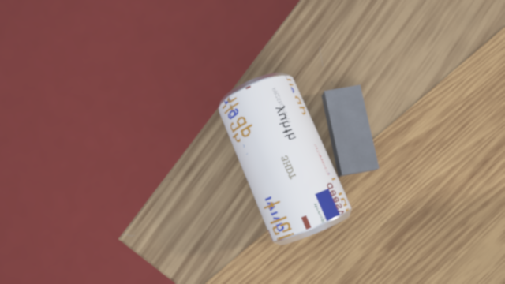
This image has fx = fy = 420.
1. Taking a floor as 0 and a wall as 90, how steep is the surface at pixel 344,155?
0 deg
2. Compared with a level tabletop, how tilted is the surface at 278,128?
4 deg
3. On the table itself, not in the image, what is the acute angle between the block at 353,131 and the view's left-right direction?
80 deg
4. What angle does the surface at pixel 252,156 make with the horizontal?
44 deg
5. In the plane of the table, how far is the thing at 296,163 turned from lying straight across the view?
67 deg
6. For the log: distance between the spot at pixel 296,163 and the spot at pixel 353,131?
0.08 m
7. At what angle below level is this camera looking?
80 deg
